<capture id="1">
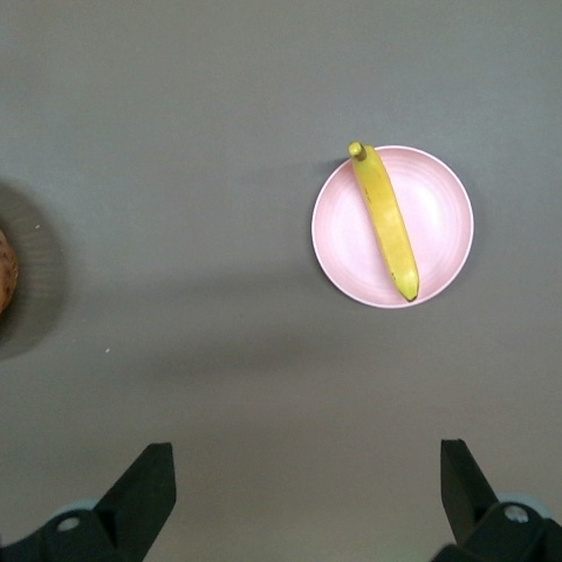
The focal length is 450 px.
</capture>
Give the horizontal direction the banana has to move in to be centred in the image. left
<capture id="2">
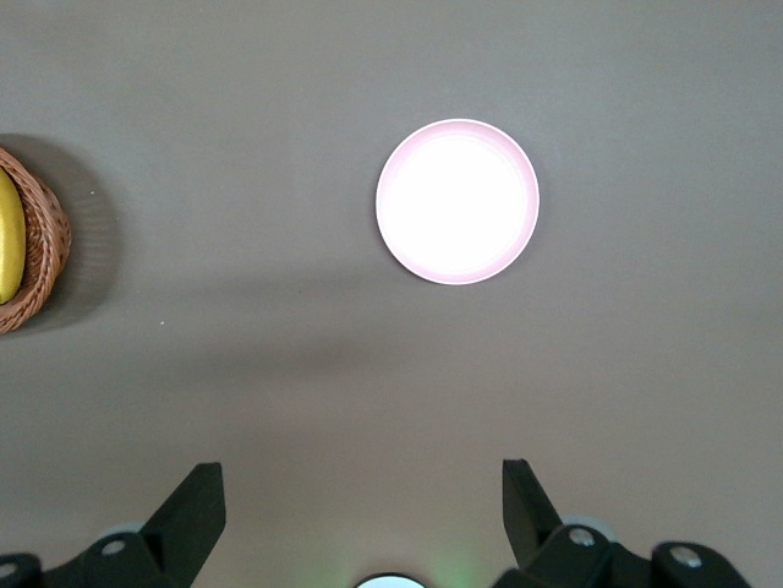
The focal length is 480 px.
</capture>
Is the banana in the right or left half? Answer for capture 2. left
